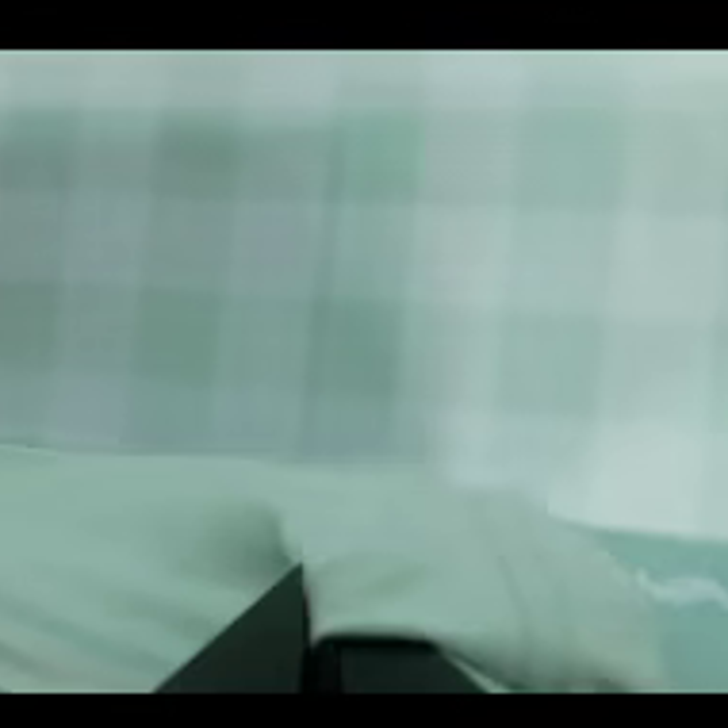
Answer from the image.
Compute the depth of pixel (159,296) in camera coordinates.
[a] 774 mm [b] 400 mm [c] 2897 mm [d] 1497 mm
[b]
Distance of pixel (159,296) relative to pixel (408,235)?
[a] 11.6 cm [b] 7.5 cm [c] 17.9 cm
[a]
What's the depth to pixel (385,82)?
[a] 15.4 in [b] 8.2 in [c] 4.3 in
[a]
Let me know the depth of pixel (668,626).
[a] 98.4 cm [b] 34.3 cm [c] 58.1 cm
[b]
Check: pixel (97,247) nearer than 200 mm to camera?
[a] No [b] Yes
[a]
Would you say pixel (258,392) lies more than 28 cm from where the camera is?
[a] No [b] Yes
[b]
